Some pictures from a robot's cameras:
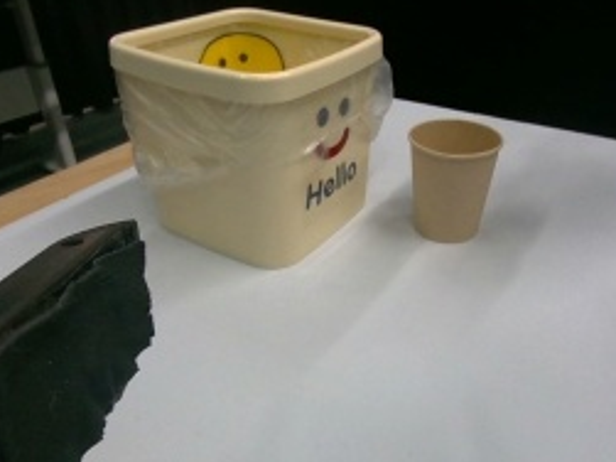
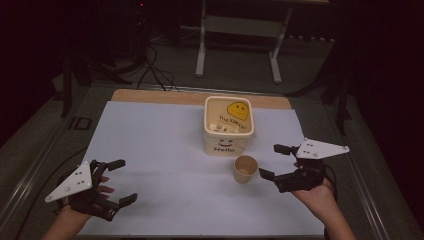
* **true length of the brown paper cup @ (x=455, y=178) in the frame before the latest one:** 0.10 meters
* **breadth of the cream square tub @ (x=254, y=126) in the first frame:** 0.20 meters
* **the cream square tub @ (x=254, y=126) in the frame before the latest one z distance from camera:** 0.34 meters
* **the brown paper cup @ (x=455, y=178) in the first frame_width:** 0.06 meters
